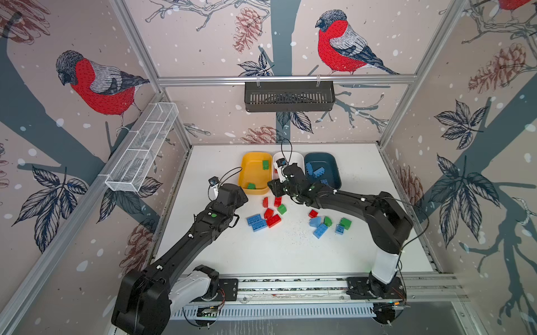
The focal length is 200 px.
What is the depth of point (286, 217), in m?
0.932
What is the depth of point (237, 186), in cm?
68.1
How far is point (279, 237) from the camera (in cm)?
87.7
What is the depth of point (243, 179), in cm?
105.5
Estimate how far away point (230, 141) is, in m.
1.260
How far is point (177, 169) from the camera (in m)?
1.178
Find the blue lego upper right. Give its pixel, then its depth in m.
(310, 169), 1.072 m
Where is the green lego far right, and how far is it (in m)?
(343, 221), 0.895 m
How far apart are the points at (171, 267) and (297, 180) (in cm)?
42.4
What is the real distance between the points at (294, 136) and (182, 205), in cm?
71.9
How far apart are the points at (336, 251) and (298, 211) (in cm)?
23.0
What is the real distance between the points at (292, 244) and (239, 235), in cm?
23.4
